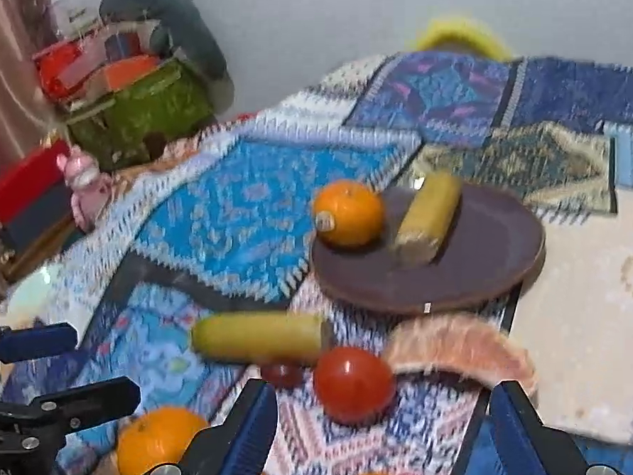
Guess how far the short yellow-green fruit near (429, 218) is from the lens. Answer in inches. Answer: about 13.7 in
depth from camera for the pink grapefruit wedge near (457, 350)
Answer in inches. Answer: about 10.4 in
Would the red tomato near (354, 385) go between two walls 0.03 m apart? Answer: no
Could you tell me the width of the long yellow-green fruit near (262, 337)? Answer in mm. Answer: about 38 mm
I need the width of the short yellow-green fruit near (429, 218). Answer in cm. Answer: about 3.8 cm
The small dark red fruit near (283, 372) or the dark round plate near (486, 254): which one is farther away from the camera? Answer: the dark round plate
